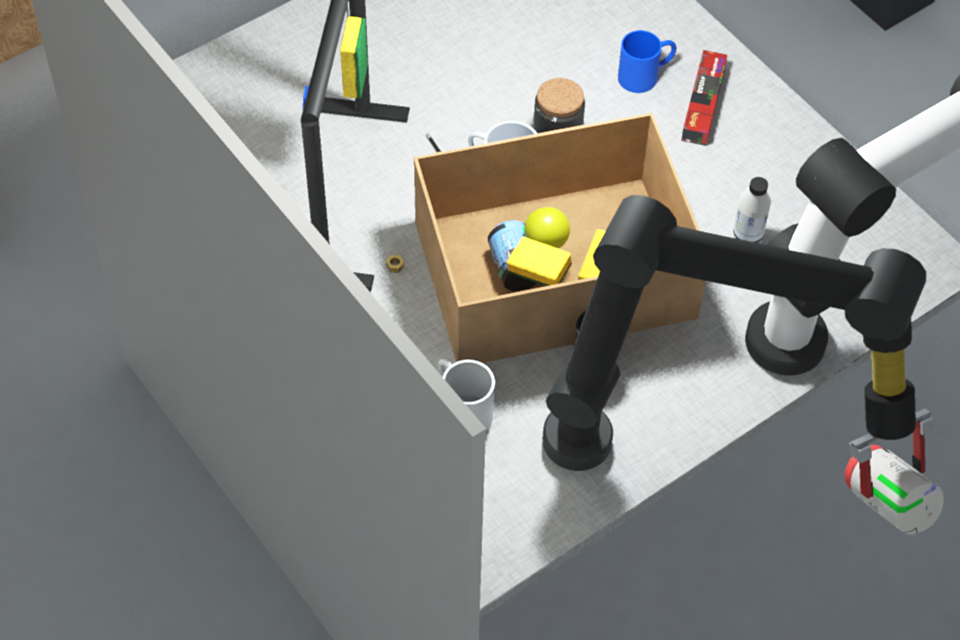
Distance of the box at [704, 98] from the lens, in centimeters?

321 centimeters

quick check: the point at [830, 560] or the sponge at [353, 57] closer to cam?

the sponge at [353, 57]

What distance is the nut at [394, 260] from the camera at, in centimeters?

304 centimeters

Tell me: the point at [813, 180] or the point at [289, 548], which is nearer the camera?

the point at [813, 180]

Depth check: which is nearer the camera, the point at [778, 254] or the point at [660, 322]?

the point at [778, 254]

